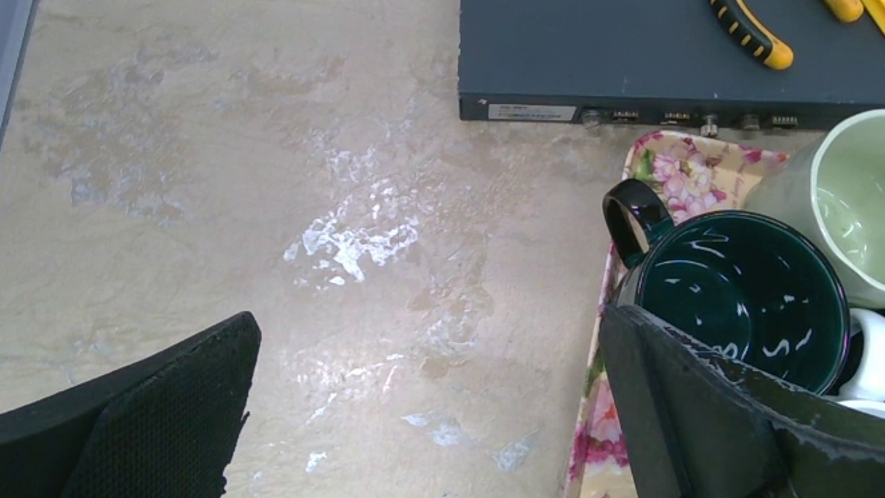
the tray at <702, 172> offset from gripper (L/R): Right 14.7cm.
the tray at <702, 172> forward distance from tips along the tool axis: 17.0cm.
